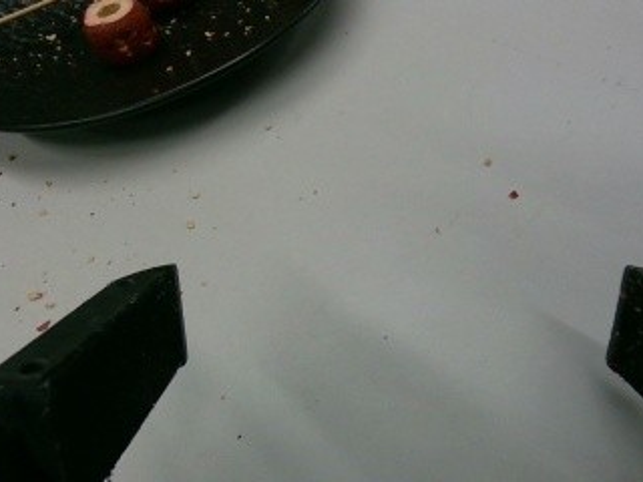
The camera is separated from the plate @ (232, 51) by 17.6 centimeters.
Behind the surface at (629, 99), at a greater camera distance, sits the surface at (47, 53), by 8.9 centimeters.
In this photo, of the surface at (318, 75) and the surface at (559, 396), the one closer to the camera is the surface at (559, 396).
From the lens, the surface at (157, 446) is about 11.3 centimeters away.
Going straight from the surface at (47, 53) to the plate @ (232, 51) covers 11.4 centimeters.
